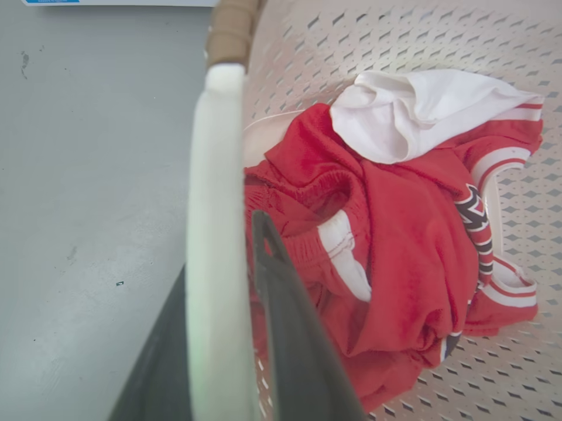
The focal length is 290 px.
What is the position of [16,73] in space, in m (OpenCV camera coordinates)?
(-0.369, -0.192, 0.346)

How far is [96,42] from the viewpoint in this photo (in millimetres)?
369

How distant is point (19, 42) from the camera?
0.348 metres

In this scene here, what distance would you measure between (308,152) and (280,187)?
0.127 ft

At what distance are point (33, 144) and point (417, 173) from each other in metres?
0.457

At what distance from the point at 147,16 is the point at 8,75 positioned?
0.214 metres

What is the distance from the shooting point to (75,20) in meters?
0.365

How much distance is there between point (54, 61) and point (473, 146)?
514 mm

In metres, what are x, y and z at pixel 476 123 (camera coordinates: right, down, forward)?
(0.158, -0.071, 0.245)

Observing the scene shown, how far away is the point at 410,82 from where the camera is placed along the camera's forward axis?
0.225 m

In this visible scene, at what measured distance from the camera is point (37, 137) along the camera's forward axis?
34.7 cm

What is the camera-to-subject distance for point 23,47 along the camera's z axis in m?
0.350

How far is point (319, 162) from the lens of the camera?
21.7 cm

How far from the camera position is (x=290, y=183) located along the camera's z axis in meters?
0.205

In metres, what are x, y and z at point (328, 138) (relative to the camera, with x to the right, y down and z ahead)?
(0.035, -0.055, 0.221)

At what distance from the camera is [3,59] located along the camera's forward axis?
1.124 ft

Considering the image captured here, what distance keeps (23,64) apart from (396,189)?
0.500 meters
